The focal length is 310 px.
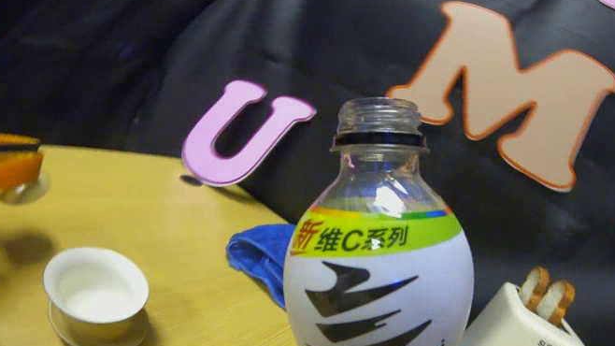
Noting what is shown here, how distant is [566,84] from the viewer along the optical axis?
36.9 cm

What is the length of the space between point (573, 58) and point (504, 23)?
0.151 m

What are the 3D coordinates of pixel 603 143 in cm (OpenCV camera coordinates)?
(49.6, -9.9, 33.4)

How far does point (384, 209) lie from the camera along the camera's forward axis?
7.3 cm

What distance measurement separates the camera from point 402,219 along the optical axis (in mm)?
70

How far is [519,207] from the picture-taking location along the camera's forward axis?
1.383 ft

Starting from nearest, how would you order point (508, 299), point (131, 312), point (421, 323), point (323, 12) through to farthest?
point (421, 323) → point (131, 312) → point (508, 299) → point (323, 12)

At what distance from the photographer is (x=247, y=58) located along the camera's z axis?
0.778 metres

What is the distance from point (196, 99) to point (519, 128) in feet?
2.592

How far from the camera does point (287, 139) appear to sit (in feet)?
2.382

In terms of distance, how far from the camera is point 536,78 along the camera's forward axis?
1.309ft

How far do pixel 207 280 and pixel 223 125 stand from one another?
1.670 feet

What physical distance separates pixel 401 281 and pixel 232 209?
0.642 metres

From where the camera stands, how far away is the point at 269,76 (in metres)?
0.761

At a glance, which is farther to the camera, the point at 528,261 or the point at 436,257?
the point at 528,261

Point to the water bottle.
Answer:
(379, 300)

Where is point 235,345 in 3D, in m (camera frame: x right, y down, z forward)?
(-0.088, 0.195, 0.262)

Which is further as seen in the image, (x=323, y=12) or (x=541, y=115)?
(x=323, y=12)
